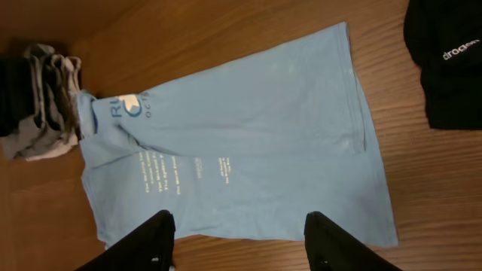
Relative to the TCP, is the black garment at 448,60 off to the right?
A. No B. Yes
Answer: B. Yes
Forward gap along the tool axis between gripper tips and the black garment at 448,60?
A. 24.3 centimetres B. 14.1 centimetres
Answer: A. 24.3 centimetres
